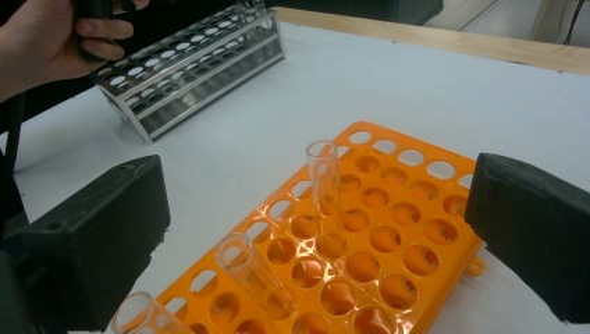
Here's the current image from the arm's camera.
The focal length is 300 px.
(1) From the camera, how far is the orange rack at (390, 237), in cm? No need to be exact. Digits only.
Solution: 18
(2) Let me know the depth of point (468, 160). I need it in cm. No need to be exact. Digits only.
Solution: 21
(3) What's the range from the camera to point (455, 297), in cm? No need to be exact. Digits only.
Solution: 19
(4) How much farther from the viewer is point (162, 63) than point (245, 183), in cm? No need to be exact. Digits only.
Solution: 7
